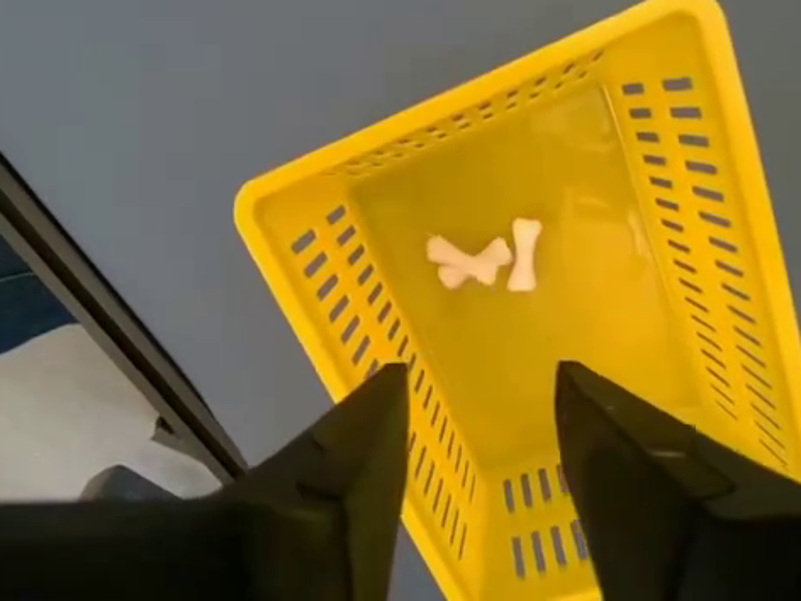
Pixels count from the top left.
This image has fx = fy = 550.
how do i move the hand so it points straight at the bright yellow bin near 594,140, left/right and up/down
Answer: Right 1.5 inches, up 1.6 inches.
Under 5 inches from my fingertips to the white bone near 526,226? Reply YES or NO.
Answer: YES.
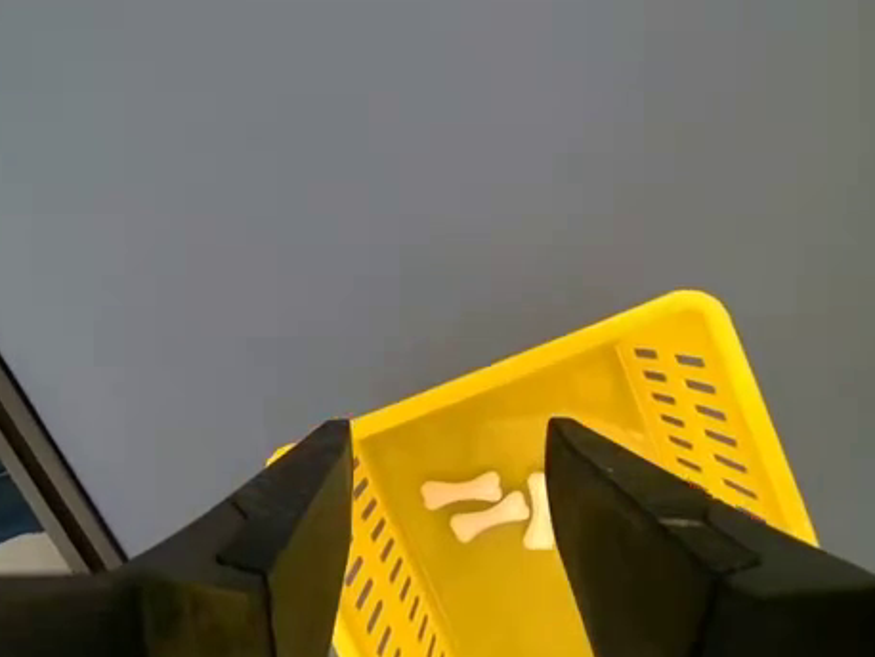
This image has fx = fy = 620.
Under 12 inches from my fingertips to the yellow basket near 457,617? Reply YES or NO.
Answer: YES.
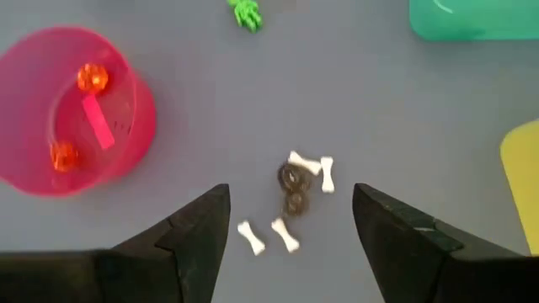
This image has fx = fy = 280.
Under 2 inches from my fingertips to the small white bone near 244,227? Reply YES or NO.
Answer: NO.
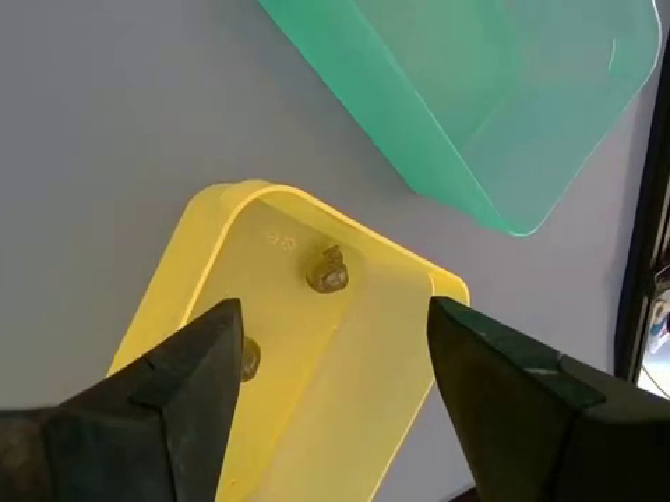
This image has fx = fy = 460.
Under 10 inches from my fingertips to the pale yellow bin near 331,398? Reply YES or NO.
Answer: YES.
